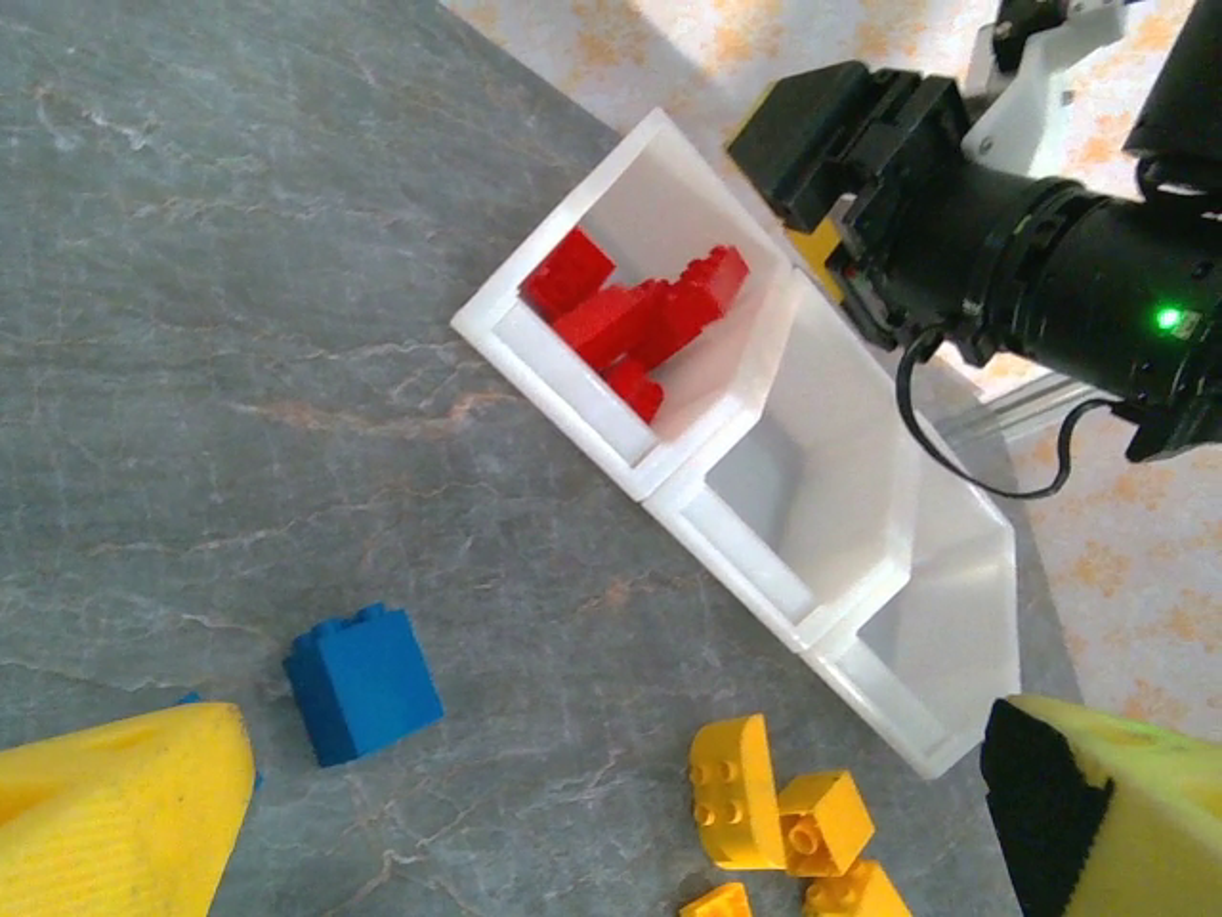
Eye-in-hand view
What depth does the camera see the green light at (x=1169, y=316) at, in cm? Maybe 20.7 cm.
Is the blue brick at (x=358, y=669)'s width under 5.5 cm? Yes
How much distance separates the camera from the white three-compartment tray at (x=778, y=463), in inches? 19.3 in.
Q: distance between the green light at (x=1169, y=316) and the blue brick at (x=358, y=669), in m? Approximately 0.258 m.
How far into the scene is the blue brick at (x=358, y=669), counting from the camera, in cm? The depth is 23.4 cm.
